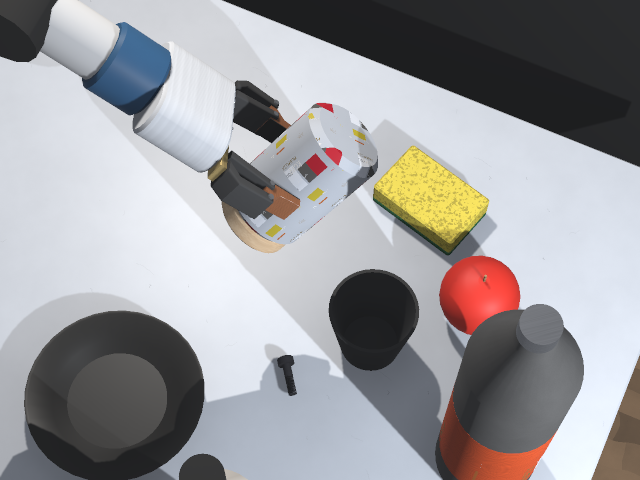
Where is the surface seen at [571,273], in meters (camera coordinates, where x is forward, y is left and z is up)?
(1.228, -0.240, -0.032)

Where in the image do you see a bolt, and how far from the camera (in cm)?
(288, 373), 116.9 cm

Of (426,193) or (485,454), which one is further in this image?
(426,193)

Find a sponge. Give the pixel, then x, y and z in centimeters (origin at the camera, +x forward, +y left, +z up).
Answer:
(430,200), at (122.8, -10.5, 3.8)

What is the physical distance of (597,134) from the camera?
5.057ft

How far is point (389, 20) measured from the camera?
1.53 m

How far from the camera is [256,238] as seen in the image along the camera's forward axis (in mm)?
1028

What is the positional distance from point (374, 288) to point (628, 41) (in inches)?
17.01

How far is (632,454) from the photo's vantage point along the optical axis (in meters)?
1.94

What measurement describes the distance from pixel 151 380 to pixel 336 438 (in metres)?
0.18

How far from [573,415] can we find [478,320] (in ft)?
0.41

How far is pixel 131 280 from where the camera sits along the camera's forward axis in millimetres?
1221

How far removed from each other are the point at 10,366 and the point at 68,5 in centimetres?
40.7

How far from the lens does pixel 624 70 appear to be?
55.75 inches

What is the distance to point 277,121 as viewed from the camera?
1035 millimetres

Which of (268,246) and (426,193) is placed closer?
(268,246)

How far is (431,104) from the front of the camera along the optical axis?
4.296ft

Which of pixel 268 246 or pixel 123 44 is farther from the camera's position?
pixel 268 246

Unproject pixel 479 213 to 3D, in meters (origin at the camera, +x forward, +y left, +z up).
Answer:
(1.226, -0.152, 0.025)
